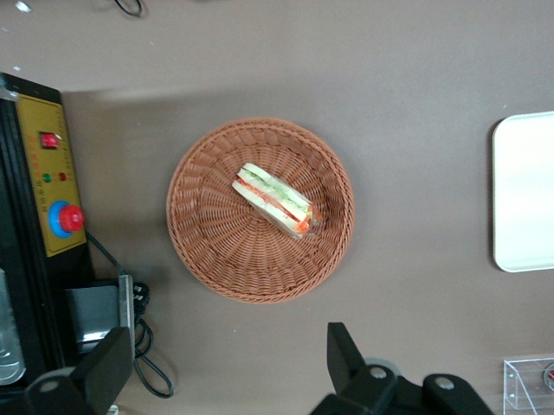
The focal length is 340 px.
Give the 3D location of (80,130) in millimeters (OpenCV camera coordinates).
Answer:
(-335, -136, 560)

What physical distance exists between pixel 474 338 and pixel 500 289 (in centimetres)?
10.1

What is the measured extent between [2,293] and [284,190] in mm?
423

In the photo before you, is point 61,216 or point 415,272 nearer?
point 61,216

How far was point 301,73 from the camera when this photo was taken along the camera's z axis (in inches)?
21.28

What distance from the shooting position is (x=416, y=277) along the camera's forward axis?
1.930ft

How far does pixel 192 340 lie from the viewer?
0.612 meters

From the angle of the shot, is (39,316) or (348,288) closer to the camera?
(39,316)

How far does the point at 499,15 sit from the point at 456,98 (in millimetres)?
135

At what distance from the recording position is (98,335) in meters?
0.543

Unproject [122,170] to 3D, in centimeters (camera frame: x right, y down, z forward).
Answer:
(-26.7, -7.0, 56.8)

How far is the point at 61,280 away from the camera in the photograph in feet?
1.665

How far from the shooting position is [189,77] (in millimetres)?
544

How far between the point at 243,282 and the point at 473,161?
0.433 meters

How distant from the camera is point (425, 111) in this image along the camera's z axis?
0.546 m

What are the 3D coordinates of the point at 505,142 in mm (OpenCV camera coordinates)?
(372, -115, 547)

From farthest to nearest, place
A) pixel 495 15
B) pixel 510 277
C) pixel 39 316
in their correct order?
pixel 510 277, pixel 495 15, pixel 39 316

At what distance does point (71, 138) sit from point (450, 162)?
0.637 meters

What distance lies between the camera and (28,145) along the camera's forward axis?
0.457 meters

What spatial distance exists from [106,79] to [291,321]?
51.7 cm

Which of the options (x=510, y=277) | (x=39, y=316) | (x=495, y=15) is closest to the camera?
(x=39, y=316)

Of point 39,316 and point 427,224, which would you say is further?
point 427,224

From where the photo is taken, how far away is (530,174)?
555 millimetres
